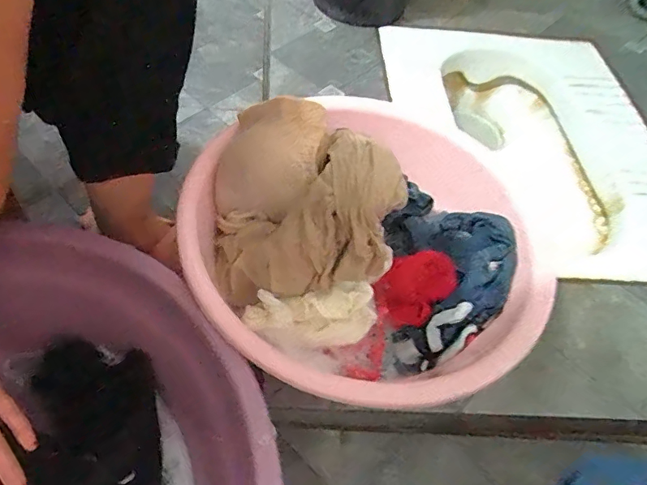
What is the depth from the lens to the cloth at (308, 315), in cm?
46.2
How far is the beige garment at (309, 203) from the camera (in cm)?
46.7
